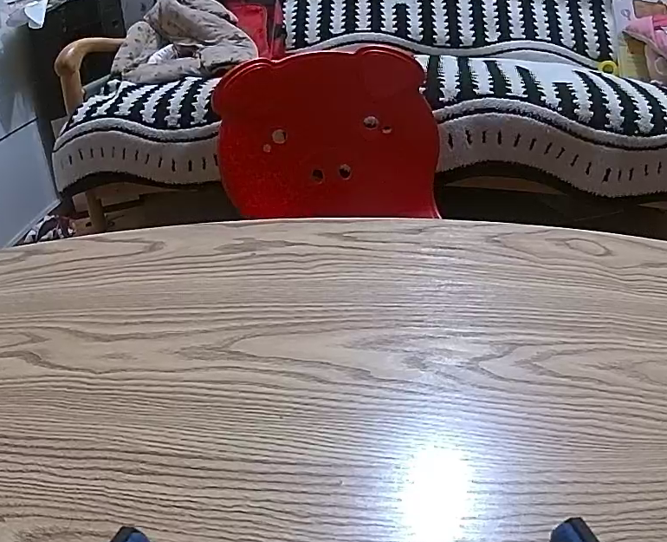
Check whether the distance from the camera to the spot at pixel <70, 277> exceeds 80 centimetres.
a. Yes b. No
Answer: b.
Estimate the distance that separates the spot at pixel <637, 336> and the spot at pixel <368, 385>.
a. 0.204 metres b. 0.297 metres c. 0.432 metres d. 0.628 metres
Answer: a.
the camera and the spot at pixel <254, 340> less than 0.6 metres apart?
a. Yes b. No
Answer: a.
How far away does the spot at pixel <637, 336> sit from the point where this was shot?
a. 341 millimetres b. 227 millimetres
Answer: a.
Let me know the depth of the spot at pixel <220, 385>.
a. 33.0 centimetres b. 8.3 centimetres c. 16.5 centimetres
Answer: a.
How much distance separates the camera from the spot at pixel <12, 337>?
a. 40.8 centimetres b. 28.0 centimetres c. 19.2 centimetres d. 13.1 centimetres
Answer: a.
